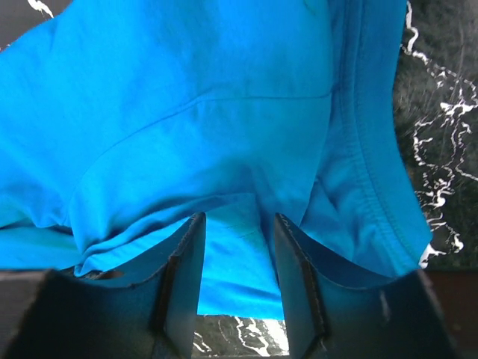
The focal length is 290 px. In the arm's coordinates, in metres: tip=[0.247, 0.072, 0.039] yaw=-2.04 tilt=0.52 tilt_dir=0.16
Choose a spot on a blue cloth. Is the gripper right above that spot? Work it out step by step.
Blue cloth: pixel (150, 112)
Going straight down, the gripper lands at: (246, 207)
Offset right in the picture ≈ -0.054 m
Offset up in the picture ≈ 0.049 m
Picture right, in the arm's axes = (cos(yaw), sin(yaw)) = (cos(-2.04), sin(-2.04)) = (-0.452, -0.892)
Picture up, in the arm's axes = (-sin(yaw), cos(yaw)) = (0.892, -0.452)
Move = offset right × picture right + offset up × picture up = -0.054 × (-0.452, -0.892) + 0.049 × (0.892, -0.452) = (0.068, 0.026) m
Target = tip + move = (0.247, 0.072) + (0.068, 0.026) = (0.315, 0.098) m
Distance to move = √(0.068² + 0.026²) = 0.073 m
Lined up (within 0.02 m)? 0.073 ≥ 0.02, so no
